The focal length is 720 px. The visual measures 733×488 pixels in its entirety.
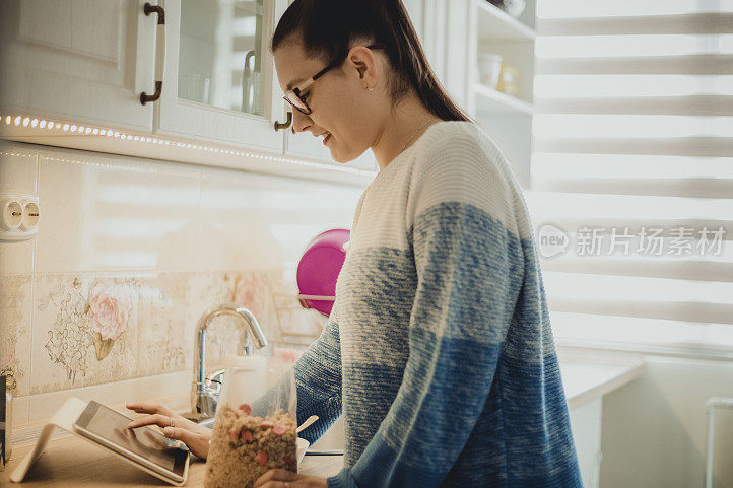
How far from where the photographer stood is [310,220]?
2201 millimetres

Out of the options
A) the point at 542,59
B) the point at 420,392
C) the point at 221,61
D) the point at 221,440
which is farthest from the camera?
the point at 542,59

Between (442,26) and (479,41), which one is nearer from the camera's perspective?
(442,26)

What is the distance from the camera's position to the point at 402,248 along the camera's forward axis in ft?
2.80

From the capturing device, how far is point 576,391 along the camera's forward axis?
1.99 meters

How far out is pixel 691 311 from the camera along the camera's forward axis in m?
2.63

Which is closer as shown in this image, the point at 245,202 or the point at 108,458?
the point at 108,458

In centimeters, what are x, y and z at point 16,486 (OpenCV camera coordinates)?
(-47, 33, 96)

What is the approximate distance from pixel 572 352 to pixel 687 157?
84cm

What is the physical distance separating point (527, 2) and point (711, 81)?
743 mm

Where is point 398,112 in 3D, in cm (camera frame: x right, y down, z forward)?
(5, -19, 103)

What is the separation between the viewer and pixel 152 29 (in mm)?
1146

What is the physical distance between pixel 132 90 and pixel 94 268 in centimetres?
49

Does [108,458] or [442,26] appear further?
[442,26]

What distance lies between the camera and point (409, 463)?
0.77m

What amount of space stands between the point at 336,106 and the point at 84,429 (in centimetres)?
56

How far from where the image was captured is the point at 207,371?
1743mm

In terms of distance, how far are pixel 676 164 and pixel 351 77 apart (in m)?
2.02

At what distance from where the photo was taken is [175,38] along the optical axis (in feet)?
3.92

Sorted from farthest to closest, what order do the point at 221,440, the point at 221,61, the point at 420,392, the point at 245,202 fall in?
1. the point at 245,202
2. the point at 221,61
3. the point at 221,440
4. the point at 420,392

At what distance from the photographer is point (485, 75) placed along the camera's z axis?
2.57m

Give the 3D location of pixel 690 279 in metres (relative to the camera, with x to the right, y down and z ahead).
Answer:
(1.18, 0.13, 2.63)

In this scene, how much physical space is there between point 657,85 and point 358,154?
200 centimetres
